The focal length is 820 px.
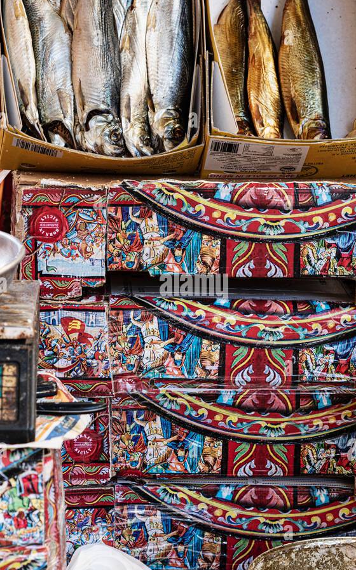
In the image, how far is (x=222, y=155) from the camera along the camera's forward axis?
2.27m

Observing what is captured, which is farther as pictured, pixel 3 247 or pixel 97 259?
pixel 97 259

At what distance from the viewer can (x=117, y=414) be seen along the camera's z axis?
81.8 inches

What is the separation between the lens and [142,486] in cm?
210

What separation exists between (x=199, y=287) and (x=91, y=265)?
276mm

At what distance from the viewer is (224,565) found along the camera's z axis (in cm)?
211

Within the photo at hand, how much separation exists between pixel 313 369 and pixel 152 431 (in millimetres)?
441

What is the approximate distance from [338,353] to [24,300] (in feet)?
2.92

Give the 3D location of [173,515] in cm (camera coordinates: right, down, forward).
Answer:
(-1, 60, 211)

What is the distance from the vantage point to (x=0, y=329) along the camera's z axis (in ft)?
4.44

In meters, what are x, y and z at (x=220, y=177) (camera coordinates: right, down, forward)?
(0.12, -0.31, 2.35)

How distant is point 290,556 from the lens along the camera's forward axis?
175cm

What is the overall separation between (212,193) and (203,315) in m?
0.30

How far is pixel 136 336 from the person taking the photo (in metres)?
2.07

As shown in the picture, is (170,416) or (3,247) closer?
(3,247)

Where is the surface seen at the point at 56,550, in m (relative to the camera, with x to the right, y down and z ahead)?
(-0.23, 0.50, 1.53)

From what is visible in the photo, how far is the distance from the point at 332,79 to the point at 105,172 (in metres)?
0.89

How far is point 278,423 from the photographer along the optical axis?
82.4 inches

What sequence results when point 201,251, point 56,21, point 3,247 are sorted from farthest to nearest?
point 56,21 → point 201,251 → point 3,247

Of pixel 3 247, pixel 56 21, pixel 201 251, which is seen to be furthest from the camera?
pixel 56 21

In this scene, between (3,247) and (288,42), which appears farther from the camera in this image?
(288,42)

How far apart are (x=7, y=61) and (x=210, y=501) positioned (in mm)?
1279

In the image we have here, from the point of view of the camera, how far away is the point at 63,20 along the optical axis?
2.47 meters
